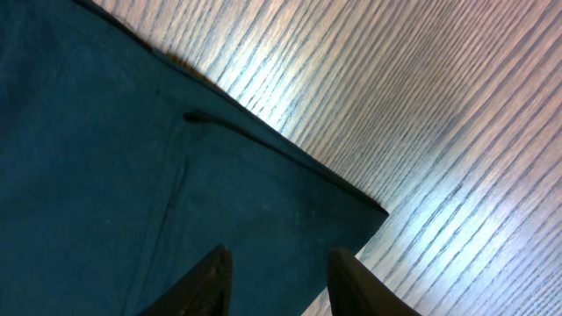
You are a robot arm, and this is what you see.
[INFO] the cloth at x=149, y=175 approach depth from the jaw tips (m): 0.119
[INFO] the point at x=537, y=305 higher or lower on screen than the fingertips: lower
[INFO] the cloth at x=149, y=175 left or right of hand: left
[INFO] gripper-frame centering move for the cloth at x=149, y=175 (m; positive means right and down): -0.099, 0.032
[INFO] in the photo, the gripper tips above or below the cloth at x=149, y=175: below
